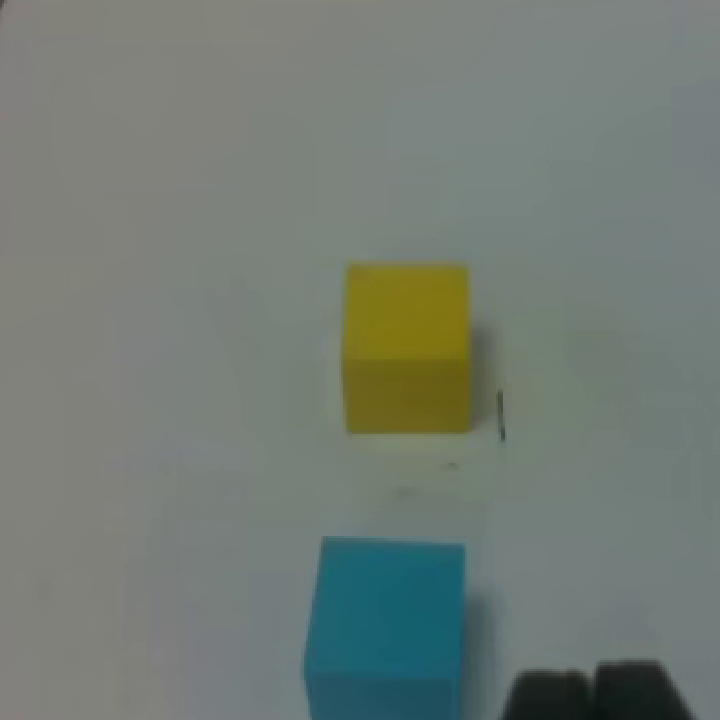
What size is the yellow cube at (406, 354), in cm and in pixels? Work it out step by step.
Physical size ≈ 5.3 cm
Endpoints: (406, 266), (406, 430)
Size in the image = 430 − 266 = 164 px
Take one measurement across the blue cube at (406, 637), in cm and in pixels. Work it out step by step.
Physical size ≈ 4.0 cm
Endpoints: (309, 633), (462, 640)
Size in the image = √((462 − 309)² + (640 − 633)²) = 153 px
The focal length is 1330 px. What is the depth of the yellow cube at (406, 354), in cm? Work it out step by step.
Distance = focal length × physical size ÷ size in the image = 1330 × 5.3 ÷ 164 = 43.0 cm
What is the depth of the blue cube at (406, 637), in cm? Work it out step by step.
Distance = focal length × physical size ÷ size in the image = 1330 × 4.0 ÷ 153 = 34.8 cm
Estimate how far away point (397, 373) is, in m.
0.413
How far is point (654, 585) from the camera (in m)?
0.407
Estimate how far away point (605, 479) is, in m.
0.431
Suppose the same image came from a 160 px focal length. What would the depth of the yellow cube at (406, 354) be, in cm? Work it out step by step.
Distance = focal length × physical size ÷ size in the image = 160 × 5.3 ÷ 164 = 5.2 cm
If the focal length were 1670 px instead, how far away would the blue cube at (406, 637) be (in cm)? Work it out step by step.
Distance = focal length × physical size ÷ size in the image = 1670 × 4.0 ÷ 153 = 43.7 cm
